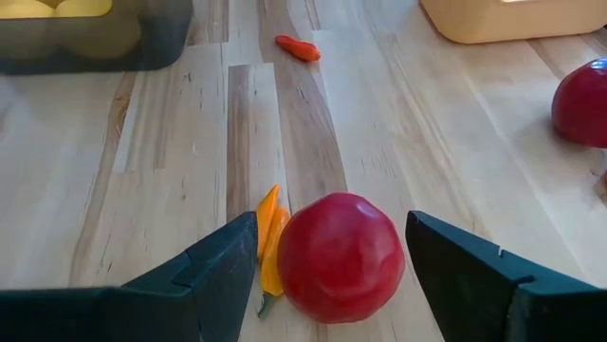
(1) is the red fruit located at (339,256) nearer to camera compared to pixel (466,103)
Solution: Yep.
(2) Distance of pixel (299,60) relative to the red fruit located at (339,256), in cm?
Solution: 22.2 centimetres.
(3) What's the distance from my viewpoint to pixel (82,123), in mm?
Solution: 259 millimetres.
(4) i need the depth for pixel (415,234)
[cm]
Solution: 9.8 centimetres.
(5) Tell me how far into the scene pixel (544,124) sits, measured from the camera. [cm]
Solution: 25.7 centimetres.
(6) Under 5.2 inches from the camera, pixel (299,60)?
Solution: Nope.
